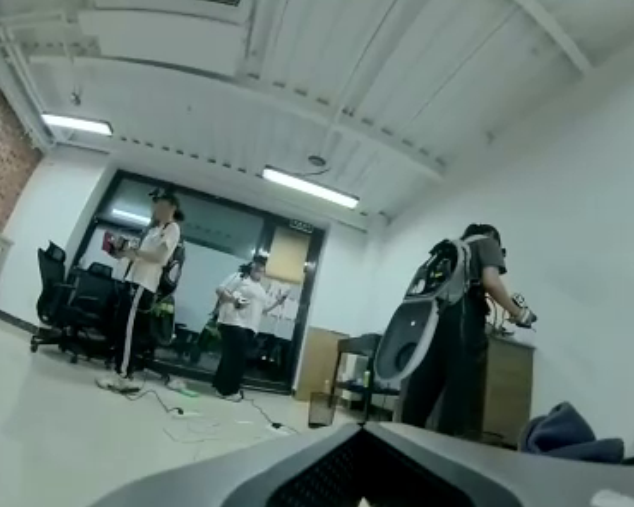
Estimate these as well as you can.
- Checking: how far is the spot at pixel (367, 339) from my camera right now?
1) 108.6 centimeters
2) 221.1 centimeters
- 2
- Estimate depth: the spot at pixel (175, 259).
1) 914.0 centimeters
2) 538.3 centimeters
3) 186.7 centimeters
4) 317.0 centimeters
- 3
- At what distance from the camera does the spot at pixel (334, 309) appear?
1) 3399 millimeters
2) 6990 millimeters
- 1
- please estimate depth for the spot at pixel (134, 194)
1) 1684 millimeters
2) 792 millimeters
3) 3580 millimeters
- 3
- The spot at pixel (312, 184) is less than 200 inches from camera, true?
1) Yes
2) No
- 1
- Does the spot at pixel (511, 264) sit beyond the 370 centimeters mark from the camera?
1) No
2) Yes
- 1
